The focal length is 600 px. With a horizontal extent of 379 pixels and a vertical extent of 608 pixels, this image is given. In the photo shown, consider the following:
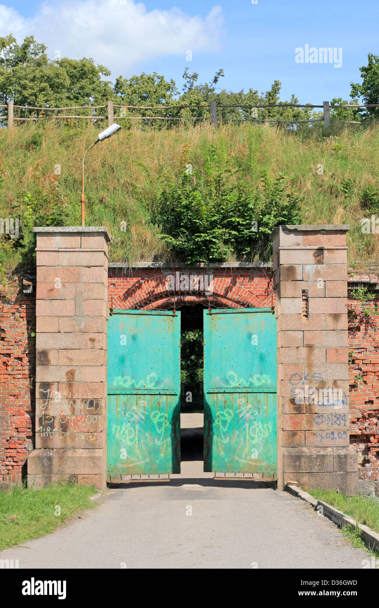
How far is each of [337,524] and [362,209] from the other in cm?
973

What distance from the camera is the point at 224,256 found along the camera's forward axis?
1288 cm

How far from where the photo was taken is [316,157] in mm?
17266

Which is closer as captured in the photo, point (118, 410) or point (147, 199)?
point (118, 410)

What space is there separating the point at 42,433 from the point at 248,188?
7474mm

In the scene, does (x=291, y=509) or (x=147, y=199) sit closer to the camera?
(x=291, y=509)

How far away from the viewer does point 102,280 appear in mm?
10211

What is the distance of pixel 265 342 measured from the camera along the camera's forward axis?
1077 cm

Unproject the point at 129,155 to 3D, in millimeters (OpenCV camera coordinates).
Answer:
(-1688, -4157, 16828)

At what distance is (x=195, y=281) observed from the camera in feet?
42.2

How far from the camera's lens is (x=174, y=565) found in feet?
17.3

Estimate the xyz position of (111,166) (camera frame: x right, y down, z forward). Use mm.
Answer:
(-2135, -3750, 16391)

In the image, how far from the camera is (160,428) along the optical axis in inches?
418

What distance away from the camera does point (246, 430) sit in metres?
10.7

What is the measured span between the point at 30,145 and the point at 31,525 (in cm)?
1354

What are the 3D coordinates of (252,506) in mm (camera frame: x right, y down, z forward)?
(896, 2875, 8500)

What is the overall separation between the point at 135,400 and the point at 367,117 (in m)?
18.9

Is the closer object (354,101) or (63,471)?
(63,471)

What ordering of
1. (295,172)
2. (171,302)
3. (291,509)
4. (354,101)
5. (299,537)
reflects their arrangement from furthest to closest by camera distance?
(354,101) → (295,172) → (171,302) → (291,509) → (299,537)

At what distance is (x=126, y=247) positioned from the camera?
43.0 ft

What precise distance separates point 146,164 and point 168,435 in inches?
337

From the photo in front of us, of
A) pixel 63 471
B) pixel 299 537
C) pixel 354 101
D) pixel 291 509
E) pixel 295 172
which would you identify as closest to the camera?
pixel 299 537
